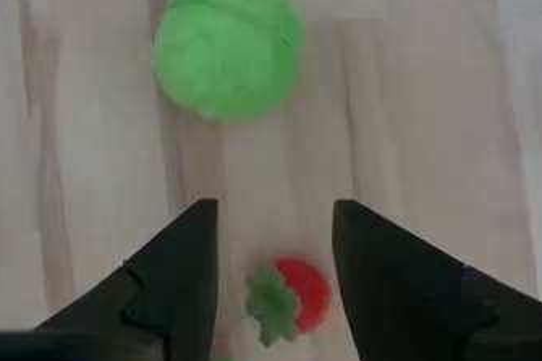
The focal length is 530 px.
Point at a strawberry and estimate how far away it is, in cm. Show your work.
Location: (287, 300)
Edges: (252, 315), (326, 280)
Apparent span = sqrt((326 - 252)^2 + (315 - 280)^2) = 82 px
Real span: about 2.9 cm
Depth = focal length * real span / apparent span = 530 * 2.9 / 82 = 18.7 cm
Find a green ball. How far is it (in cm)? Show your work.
Location: (230, 36)
Edges: (158, 30), (300, 56)
Apparent span = sqrt((300 - 158)^2 + (56 - 30)^2) = 144 px
Real span: about 4.6 cm
Depth = focal length * real span / apparent span = 530 * 4.6 / 144 = 16.9 cm
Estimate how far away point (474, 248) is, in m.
0.202
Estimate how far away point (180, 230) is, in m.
0.088
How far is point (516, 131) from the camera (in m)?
0.206
